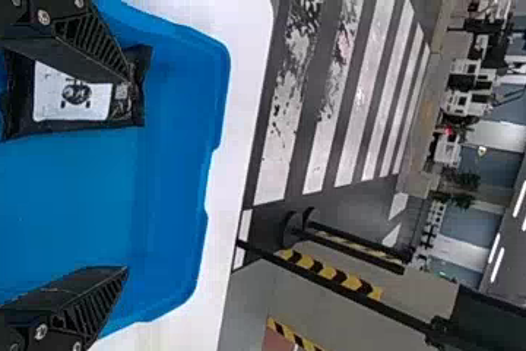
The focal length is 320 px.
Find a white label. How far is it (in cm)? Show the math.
Location: (69, 100)
Edge pixels: (34, 91), (111, 91)
Size in pixels = 111 - 34 = 77 px
Real size ~ 6.3 cm
Distance from the camera = focal length * real size / size in pixels = 320 * 6.3 / 77 = 26.2 cm
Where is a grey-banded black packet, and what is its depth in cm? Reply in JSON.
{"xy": [48, 103], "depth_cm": 25.6}
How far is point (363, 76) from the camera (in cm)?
314.2
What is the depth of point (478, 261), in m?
11.024
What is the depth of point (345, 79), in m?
2.804
